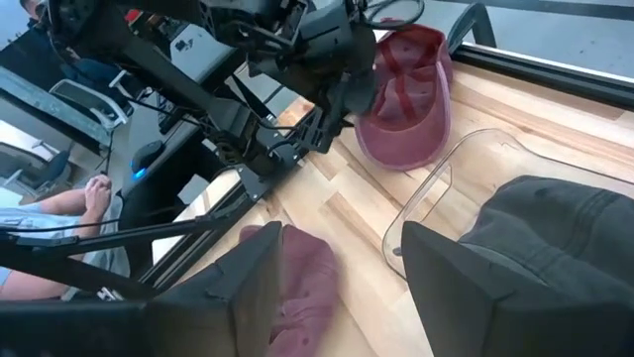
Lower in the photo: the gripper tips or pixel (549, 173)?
The gripper tips are lower in the photo.
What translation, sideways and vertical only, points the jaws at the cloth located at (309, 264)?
The planar move that aligns the end effector with the cloth located at (309, 264) is 1.7 cm to the left and 20.9 cm down.
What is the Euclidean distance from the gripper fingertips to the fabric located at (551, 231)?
Straight-line range from the fingertips to the fabric located at (551, 231): 20.7 cm.
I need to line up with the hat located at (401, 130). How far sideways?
For the fingers to line up with the hat located at (401, 130), the hand should shift 12.8 cm to the right.
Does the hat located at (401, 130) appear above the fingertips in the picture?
Yes.
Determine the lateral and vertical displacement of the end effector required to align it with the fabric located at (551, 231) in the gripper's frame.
In the gripper's own frame, pointing the fingers straight at the fabric located at (551, 231) calls for a shift of 16.4 cm to the right and 6.1 cm down.
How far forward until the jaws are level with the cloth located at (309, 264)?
To be level with the cloth located at (309, 264), the gripper must still advance 28.1 cm.
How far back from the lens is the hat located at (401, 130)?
In camera coordinates, the hat located at (401, 130) has a depth of 51.0 cm.
